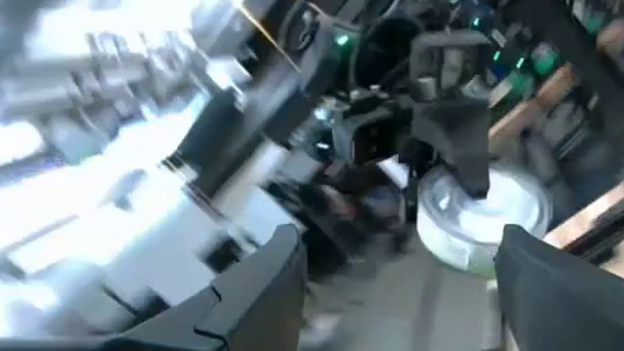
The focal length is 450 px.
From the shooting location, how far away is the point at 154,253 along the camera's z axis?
4.13 metres

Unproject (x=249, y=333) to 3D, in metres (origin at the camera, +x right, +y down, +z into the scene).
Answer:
(-0.009, 0.023, 0.067)

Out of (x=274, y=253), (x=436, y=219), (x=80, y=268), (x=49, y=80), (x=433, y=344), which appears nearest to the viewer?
(x=274, y=253)

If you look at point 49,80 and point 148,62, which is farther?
point 148,62

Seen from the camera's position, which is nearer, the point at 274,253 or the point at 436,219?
the point at 274,253

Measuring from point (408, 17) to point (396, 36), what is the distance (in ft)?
0.07

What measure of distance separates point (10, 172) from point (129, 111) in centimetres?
101.8

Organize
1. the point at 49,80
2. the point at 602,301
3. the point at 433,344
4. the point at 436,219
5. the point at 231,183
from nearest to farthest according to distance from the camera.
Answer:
the point at 602,301, the point at 436,219, the point at 433,344, the point at 49,80, the point at 231,183

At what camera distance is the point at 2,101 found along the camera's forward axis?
3244 millimetres

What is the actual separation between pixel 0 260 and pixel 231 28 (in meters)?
2.59

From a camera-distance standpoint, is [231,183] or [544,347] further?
[231,183]

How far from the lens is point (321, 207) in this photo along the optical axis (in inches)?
179.56

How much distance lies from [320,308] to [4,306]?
8.627 feet

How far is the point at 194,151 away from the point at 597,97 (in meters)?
4.03

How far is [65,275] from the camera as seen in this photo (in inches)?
151.72

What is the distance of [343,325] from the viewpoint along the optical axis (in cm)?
410.3

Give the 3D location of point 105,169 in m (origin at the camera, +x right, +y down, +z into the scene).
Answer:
(-1.792, -0.055, 4.116)

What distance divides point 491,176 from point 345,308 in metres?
4.29

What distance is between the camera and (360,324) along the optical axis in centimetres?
378.0

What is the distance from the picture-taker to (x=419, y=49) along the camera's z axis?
31.2 centimetres

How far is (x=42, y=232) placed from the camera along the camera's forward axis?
383.6 cm

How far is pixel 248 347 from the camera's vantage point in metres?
0.07

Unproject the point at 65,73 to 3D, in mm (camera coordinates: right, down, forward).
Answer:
(-1819, -757, 3512)
